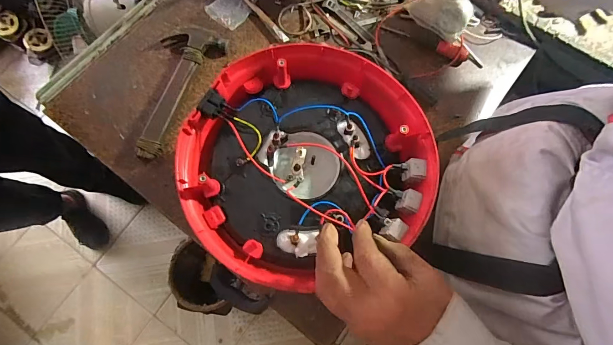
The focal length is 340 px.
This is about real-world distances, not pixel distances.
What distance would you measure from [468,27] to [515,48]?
9.3 cm

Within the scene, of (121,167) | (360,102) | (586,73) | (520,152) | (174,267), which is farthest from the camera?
(174,267)

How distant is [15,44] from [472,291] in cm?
192.6

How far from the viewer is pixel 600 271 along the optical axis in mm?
221

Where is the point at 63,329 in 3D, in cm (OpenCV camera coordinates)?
(-83.5, 53.9, 118.1)

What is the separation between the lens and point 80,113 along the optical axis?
56.3 cm

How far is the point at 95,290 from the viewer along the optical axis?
1219 mm

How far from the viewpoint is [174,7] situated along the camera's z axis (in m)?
0.629

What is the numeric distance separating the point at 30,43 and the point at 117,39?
1.158 meters

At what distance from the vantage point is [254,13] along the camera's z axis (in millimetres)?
624

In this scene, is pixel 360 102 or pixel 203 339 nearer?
pixel 360 102

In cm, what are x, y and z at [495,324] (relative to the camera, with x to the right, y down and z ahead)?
(20.0, 16.1, 36.3)

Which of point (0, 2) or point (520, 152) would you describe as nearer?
point (520, 152)

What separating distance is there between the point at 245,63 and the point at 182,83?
0.230 m

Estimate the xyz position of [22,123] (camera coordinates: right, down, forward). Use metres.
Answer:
(-0.702, -0.122, 0.848)

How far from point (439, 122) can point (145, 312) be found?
1152 millimetres

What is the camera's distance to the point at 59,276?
122.2 cm

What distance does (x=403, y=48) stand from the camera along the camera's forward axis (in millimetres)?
616

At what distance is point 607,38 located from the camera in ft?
1.974

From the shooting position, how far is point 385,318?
25.9 centimetres

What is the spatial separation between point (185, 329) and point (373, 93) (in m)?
1.110

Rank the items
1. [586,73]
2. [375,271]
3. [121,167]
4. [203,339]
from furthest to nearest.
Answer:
[203,339]
[586,73]
[121,167]
[375,271]

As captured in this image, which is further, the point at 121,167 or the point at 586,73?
the point at 586,73
